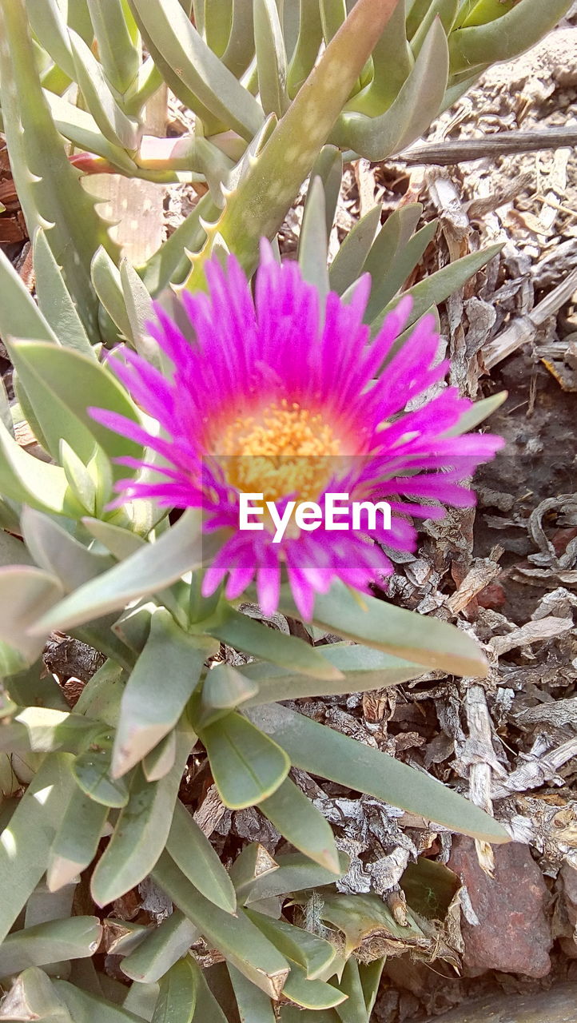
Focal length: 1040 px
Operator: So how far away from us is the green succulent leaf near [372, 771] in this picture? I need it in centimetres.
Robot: The camera is 24.0 centimetres from the green succulent leaf near [372, 771].
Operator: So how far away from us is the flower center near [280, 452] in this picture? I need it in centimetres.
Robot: The camera is 20.5 centimetres from the flower center near [280, 452].
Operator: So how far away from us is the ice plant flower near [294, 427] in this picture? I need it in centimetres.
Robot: The camera is 20.8 centimetres from the ice plant flower near [294, 427].
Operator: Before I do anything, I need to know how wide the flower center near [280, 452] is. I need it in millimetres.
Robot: It's about 24 millimetres across.
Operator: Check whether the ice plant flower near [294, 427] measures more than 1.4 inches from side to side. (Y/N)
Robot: Y
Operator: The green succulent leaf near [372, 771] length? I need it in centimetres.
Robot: 6.7 centimetres, roughly.
